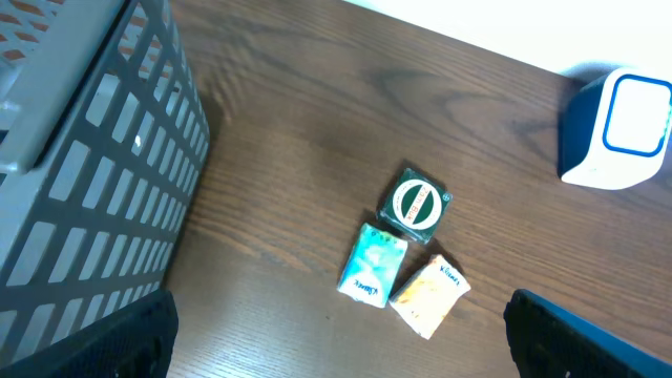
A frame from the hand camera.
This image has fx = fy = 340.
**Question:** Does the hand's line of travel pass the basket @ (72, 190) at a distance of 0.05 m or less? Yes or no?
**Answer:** no

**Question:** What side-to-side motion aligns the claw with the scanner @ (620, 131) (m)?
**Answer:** 0.311 m right

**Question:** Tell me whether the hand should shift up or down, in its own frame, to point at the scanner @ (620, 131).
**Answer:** down

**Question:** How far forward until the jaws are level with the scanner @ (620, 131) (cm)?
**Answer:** approximately 29.3 cm

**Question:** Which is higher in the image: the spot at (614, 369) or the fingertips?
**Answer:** the fingertips

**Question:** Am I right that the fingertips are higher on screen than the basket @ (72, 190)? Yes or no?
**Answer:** no

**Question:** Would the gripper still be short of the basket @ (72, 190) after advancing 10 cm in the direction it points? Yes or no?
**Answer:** no

